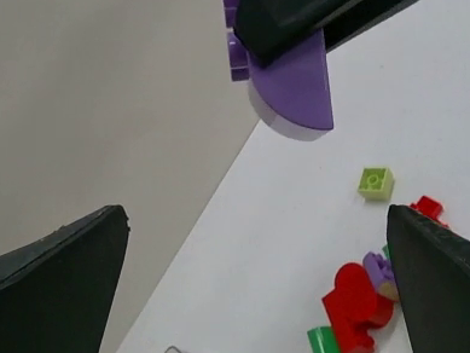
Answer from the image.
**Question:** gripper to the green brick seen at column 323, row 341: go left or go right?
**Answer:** Right

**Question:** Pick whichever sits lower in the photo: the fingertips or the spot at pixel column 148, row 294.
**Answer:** The spot at pixel column 148, row 294

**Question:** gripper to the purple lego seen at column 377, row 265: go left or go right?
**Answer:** Right

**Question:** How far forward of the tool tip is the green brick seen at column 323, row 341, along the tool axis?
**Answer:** 7.0 centimetres

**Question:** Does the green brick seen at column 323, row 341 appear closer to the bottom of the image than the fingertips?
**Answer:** Yes

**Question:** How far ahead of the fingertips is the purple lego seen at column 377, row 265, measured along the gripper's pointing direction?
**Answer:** 12.3 centimetres

